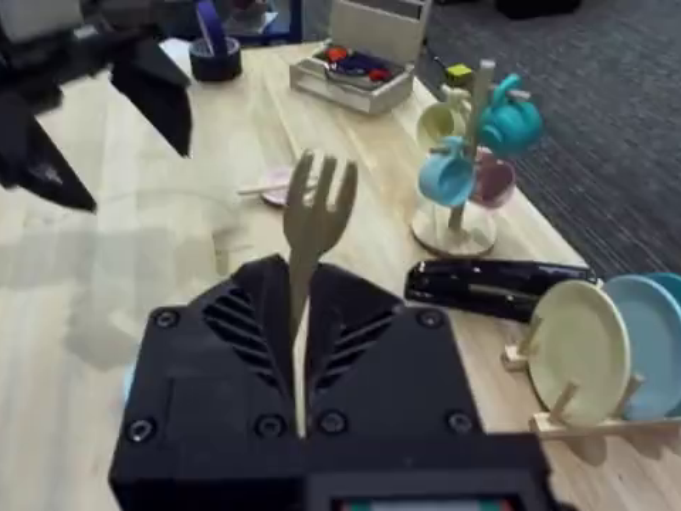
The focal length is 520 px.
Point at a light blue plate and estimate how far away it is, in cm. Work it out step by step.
Position in the image: (653, 317)
Opposite edges: (642, 277), (664, 415)
Apparent size = √((664 - 642)² + (415 - 277)²) = 140 px
Real size ≈ 10.4 cm
Depth = focal length · real size / apparent size = 520 · 10.4 / 140 = 38.6 cm
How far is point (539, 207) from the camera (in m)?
1.985
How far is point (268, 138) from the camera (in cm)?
79.3
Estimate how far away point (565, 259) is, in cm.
58.3
